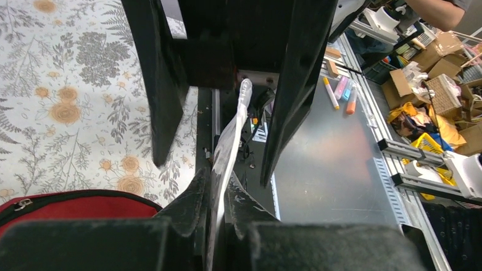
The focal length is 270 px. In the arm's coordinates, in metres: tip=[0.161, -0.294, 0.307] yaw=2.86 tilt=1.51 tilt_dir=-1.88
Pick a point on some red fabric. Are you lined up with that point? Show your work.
Red fabric: pixel (84, 207)
Where the gripper would land if it went straight down: (142, 269)
Gap right in the picture ≈ -0.082 m
Gap up in the picture ≈ 0.034 m
Picture right, in the arm's axes = (cos(yaw), sin(yaw)) = (cos(2.86), sin(2.86)) = (-0.961, 0.278)
Picture up, in the arm's axes = (-sin(yaw), cos(yaw)) = (-0.278, -0.961)
Move = gap right × picture right + gap up × picture up = -0.082 × (-0.961, 0.278) + 0.034 × (-0.278, -0.961) = (0.069, -0.055) m
Target = tip + move = (0.161, -0.294) + (0.069, -0.055) = (0.230, -0.349) m
Distance to move = √(0.069² + (-0.055)²) = 0.088 m
Lined up (within 0.02 m)? 0.088 ≥ 0.02, so no
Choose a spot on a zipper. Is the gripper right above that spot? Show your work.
Zipper: pixel (28, 204)
Where the gripper would land if it went straight down: (142, 269)
Gap right in the picture ≈ -0.132 m
Gap up in the picture ≈ 0.029 m
Picture right, in the arm's axes = (cos(yaw), sin(yaw)) = (cos(2.86), sin(2.86)) = (-0.961, 0.278)
Picture up, in the arm's axes = (-sin(yaw), cos(yaw)) = (-0.278, -0.961)
Move = gap right × picture right + gap up × picture up = -0.132 × (-0.961, 0.278) + 0.029 × (-0.278, -0.961) = (0.119, -0.065) m
Target = tip + move = (0.161, -0.294) + (0.119, -0.065) = (0.280, -0.359) m
Distance to move = √(0.119² + (-0.065)²) = 0.136 m
Lined up (within 0.02 m)? 0.136 ≥ 0.02, so no
